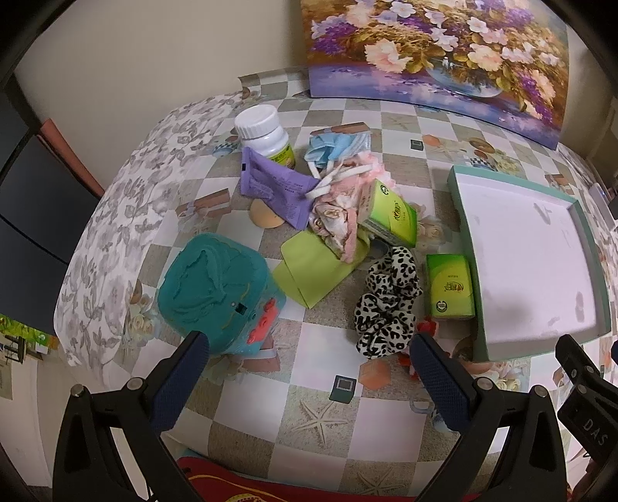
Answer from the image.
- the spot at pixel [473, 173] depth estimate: 0.237m
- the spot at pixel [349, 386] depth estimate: 0.191m
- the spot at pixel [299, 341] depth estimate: 0.217m
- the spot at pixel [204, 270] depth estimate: 0.160m
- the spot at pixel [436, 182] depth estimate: 0.267m
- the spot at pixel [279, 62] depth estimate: 0.412m
